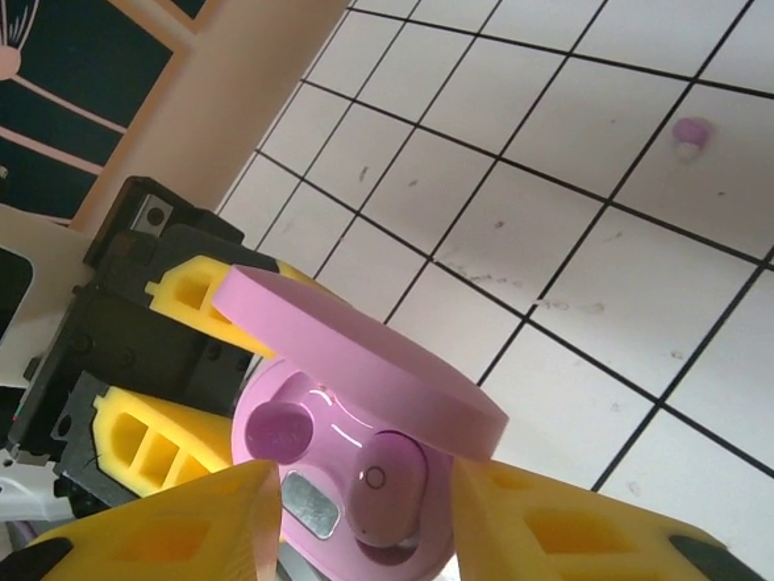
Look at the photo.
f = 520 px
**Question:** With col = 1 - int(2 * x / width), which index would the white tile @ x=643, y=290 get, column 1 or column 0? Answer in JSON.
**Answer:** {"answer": "column 0"}

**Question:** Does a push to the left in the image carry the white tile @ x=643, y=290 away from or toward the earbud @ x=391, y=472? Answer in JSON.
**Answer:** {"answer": "toward"}

